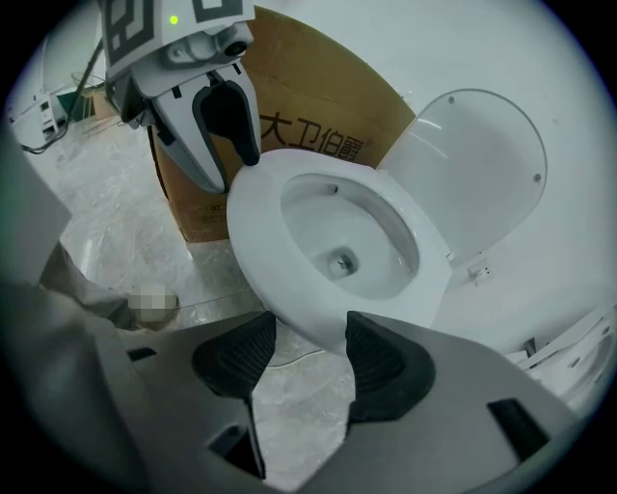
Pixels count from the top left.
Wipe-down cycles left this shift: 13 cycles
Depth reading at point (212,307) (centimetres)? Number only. 39.1
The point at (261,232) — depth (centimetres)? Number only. 11.6
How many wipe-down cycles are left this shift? 13 cycles
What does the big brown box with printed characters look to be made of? It looks like cardboard.
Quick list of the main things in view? Toilet, raised lid, big box, grippers, tiled floor
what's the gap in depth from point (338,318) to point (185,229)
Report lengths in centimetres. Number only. 29.0
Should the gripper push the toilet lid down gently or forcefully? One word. Gently
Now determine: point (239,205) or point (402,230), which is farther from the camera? point (402,230)
